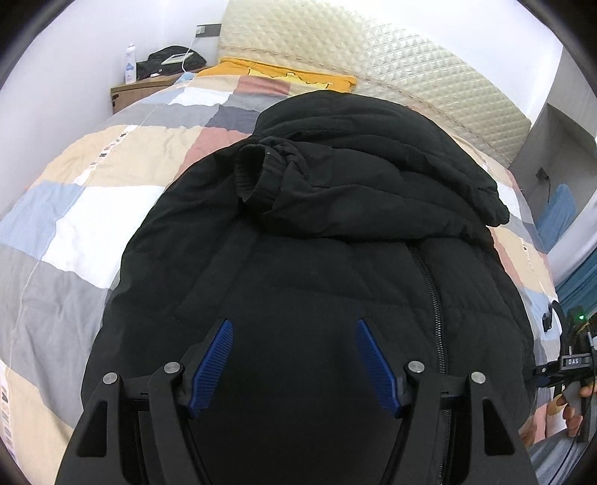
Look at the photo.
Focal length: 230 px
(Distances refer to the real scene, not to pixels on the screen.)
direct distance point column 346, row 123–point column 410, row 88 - 92.0 centimetres
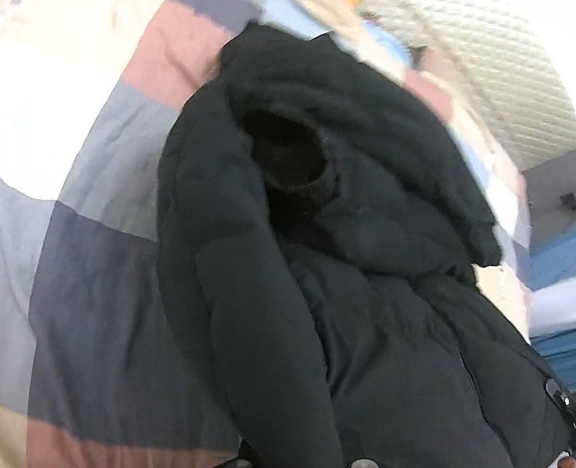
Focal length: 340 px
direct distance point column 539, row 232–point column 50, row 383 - 196.6 centimetres
